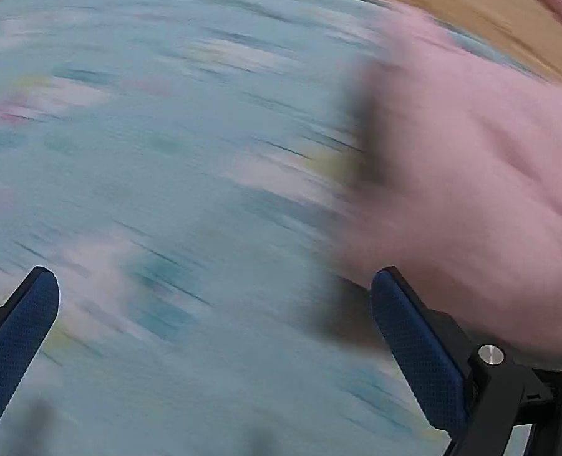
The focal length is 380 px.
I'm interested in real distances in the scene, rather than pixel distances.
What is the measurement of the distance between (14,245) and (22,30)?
0.280 m

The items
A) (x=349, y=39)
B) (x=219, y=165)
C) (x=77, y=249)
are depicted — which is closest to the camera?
(x=77, y=249)

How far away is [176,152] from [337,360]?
17.4 cm

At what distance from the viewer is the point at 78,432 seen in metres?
0.145

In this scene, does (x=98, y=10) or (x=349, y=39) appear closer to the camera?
(x=98, y=10)

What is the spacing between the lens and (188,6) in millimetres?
389

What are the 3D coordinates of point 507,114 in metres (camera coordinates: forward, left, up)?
(0.237, -0.169, 0.073)

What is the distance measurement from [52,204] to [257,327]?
0.146 metres

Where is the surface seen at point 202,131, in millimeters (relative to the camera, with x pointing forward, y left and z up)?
(279, 59, 73)

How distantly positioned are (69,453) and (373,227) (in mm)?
182

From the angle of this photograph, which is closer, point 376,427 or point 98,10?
point 376,427

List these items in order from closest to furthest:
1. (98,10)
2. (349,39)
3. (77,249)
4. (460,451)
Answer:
(460,451), (77,249), (98,10), (349,39)

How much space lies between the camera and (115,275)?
7.74 inches

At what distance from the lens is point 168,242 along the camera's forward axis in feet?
0.714

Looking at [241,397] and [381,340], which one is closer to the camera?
[241,397]

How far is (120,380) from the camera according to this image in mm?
166

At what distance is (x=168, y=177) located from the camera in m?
0.246

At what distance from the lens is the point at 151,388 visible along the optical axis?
168 mm

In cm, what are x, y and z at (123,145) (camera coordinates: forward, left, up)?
(25.2, 11.1, 5.8)

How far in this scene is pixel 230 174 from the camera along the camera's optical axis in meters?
0.261

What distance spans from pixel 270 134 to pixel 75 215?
0.521 feet

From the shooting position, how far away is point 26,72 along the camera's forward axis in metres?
0.271

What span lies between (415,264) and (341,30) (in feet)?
1.222
